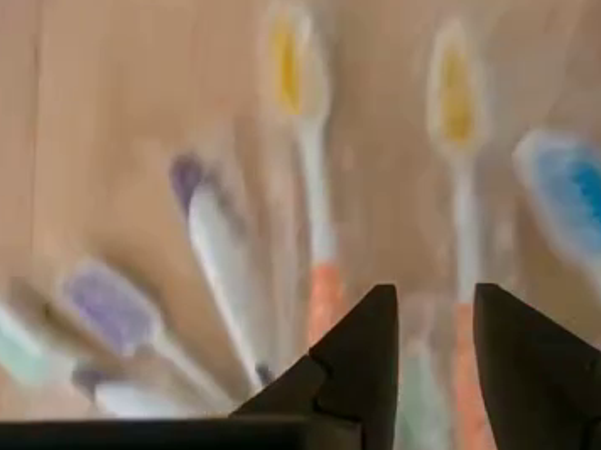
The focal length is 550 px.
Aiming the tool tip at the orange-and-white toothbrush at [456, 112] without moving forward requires 0.008 meters to the right and 0.032 meters up.
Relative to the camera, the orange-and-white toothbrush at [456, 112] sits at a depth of 0.133 meters.
